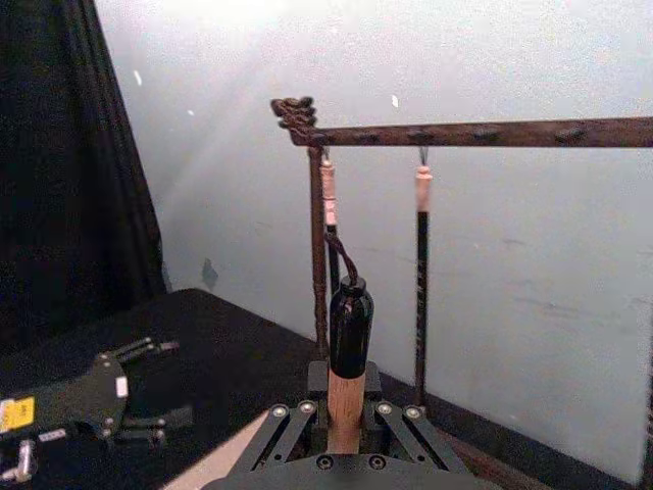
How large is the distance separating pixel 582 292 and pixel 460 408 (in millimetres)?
211

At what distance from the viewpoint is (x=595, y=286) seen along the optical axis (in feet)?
1.16

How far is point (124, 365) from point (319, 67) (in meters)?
0.39

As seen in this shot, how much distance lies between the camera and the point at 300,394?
0.54m

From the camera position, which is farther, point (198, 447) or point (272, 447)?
point (198, 447)

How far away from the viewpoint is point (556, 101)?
33.1 cm

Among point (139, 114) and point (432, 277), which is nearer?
point (432, 277)

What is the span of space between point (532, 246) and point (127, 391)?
0.40 meters

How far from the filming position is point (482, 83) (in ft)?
1.20

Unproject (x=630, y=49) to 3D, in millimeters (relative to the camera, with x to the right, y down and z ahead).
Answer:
(224, -143, 292)

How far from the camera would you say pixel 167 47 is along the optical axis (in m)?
0.69

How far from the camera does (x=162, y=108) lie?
76.1 cm

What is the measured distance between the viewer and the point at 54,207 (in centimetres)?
81.4

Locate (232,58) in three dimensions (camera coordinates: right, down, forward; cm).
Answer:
(-13.5, -27.4, 58.7)

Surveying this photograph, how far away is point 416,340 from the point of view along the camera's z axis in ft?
0.94

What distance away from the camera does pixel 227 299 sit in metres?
0.82

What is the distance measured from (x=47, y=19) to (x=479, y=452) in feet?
3.23

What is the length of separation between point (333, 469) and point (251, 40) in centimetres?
57.2

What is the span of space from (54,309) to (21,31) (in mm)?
543

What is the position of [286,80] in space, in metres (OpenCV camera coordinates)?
(-0.050, -0.218, 0.528)

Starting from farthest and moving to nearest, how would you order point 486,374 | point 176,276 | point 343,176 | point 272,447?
point 176,276 → point 343,176 → point 486,374 → point 272,447

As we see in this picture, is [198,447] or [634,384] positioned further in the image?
[198,447]

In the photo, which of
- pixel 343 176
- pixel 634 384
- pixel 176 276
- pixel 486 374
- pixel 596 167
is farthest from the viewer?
pixel 176 276
